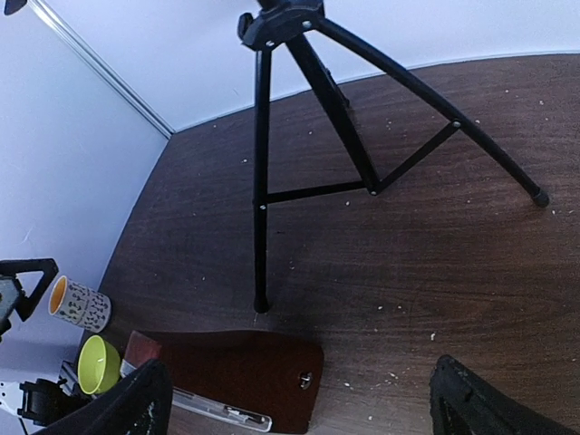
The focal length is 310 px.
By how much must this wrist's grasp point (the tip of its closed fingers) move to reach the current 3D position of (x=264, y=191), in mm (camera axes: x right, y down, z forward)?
(-30, -77, 191)

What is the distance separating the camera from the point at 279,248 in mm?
427

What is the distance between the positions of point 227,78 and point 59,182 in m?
0.486

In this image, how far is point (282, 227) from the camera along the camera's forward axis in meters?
0.446

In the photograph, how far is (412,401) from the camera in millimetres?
246

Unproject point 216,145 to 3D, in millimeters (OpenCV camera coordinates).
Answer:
(-178, -159, 671)

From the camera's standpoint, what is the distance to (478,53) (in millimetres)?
435

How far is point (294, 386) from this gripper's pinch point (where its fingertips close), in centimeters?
20.9

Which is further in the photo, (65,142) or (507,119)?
(65,142)

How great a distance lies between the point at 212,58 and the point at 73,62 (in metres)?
0.409

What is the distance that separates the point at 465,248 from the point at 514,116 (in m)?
0.220

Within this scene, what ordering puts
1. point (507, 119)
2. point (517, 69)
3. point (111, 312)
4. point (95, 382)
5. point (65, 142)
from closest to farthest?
point (507, 119), point (517, 69), point (95, 382), point (111, 312), point (65, 142)

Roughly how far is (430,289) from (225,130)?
56.6 centimetres

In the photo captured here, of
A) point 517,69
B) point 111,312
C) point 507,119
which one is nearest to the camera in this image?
point 507,119

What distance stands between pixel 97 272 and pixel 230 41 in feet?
2.125

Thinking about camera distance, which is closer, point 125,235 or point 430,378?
point 430,378

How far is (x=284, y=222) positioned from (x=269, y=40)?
0.281m

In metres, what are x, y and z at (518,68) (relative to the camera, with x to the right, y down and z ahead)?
(0.373, -0.245, 0.376)

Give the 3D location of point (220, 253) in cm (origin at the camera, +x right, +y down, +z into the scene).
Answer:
(-11.8, 6.0, 47.9)

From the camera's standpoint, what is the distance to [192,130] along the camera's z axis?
2.556 feet

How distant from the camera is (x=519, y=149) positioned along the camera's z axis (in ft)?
1.039

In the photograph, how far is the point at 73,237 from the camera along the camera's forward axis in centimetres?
62.8

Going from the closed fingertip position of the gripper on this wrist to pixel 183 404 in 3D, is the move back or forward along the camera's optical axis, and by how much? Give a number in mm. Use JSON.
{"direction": "forward", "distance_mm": 88}

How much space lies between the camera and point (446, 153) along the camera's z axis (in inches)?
14.65

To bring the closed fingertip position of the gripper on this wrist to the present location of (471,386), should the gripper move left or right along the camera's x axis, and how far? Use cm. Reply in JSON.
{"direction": "right", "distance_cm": 4.7}

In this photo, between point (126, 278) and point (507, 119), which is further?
point (126, 278)

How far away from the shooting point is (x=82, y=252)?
645 millimetres
